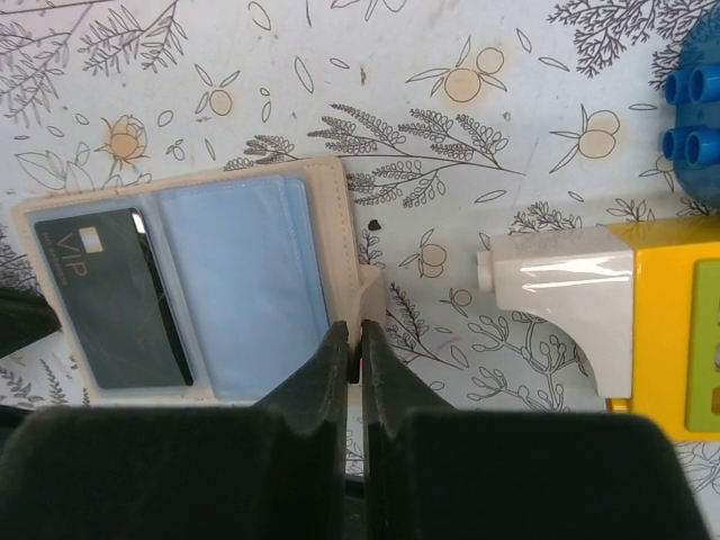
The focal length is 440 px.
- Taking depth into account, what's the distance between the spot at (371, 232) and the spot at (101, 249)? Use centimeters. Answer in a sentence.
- distance from the spot at (371, 232) to the spot at (101, 249) is roughly 12.0 cm
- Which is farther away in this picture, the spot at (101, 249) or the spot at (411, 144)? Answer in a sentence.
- Given the spot at (101, 249) and the spot at (411, 144), the farther one from the lens is the spot at (101, 249).
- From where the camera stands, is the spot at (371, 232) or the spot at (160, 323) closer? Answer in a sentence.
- In the comparison between the spot at (371, 232) and the spot at (160, 323), the closer to the camera is the spot at (371, 232).
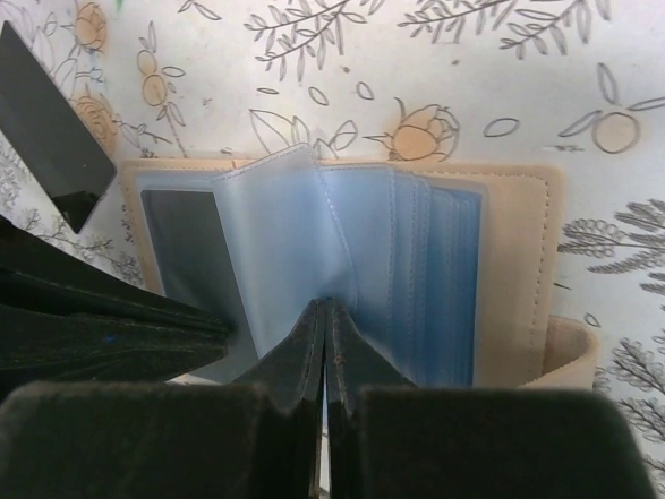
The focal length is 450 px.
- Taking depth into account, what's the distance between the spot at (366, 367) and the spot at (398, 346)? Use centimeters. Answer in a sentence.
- distance from the spot at (366, 367) to the spot at (398, 346) is roughly 5.8 cm
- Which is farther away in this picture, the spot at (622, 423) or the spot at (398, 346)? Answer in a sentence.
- Given the spot at (622, 423) and the spot at (398, 346), the farther one from the lens is the spot at (398, 346).
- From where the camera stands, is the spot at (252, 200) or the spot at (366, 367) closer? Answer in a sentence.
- In the comparison between the spot at (252, 200) and the spot at (366, 367), the closer to the camera is the spot at (366, 367).
